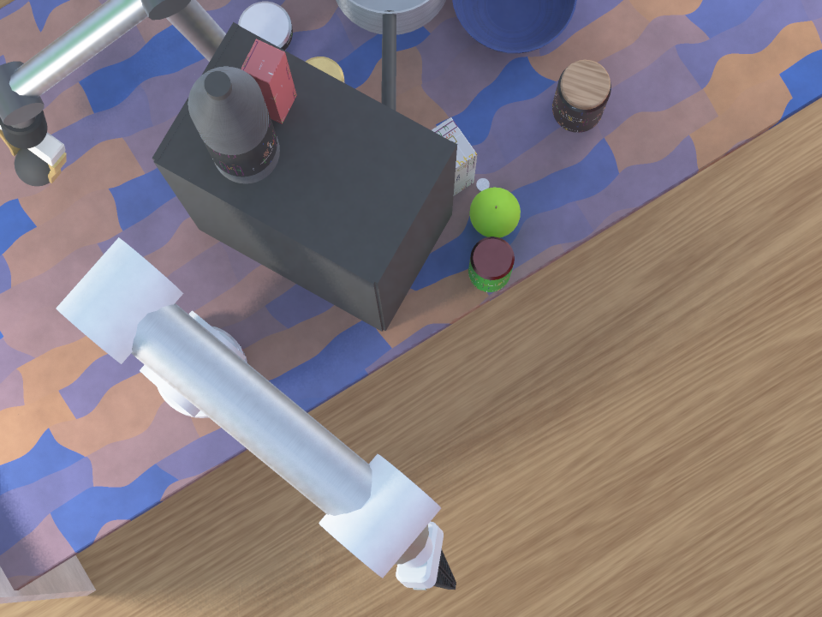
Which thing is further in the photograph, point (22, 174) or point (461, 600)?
point (461, 600)

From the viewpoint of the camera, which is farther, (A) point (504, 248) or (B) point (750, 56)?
(B) point (750, 56)

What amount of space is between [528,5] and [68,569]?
4.259ft

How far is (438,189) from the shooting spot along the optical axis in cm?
228.0

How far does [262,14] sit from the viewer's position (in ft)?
8.74

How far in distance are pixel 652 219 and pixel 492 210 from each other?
78.2 cm

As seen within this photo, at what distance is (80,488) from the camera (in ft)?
8.49

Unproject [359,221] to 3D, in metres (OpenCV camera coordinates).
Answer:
(-0.067, -0.113, 2.190)

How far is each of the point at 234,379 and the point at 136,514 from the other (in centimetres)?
57.3

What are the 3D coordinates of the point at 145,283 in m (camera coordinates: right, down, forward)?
(-0.324, -0.031, 2.060)

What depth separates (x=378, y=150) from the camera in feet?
7.23

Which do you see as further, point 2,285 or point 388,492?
point 2,285

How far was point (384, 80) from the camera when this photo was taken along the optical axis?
2.54 meters

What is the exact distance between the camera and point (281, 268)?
2552 millimetres

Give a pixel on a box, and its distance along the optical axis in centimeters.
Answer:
(271, 78), 202.5 centimeters

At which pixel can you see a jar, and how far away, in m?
(581, 96), 2.528 m

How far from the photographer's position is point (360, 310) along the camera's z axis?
251.3 cm

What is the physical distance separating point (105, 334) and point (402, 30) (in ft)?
2.82

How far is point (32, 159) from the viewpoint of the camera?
251.7 cm
